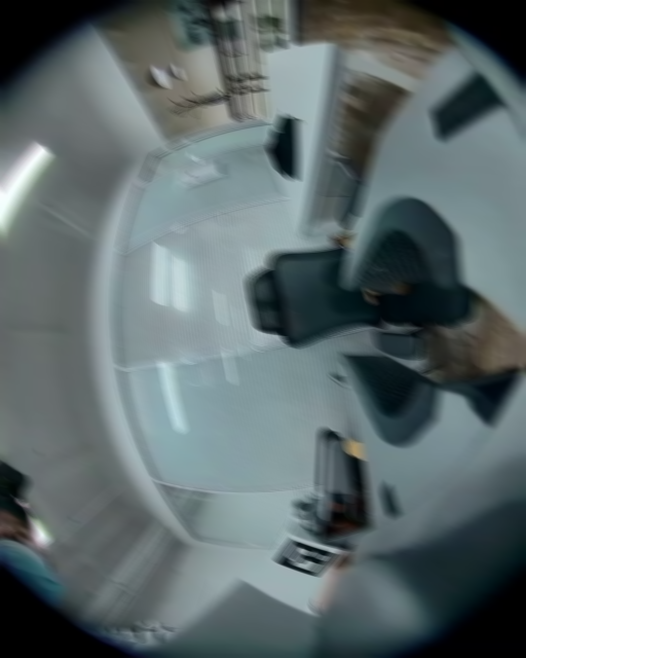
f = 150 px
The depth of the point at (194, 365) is 97 centimetres.
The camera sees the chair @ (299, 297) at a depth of 82 centimetres.
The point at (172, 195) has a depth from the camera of 114 centimetres.
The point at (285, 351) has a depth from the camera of 94 centimetres.
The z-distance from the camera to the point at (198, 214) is 108 centimetres.
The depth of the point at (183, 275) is 103 centimetres.
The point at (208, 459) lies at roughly 89 centimetres from the camera.
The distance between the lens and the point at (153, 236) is 110 centimetres.
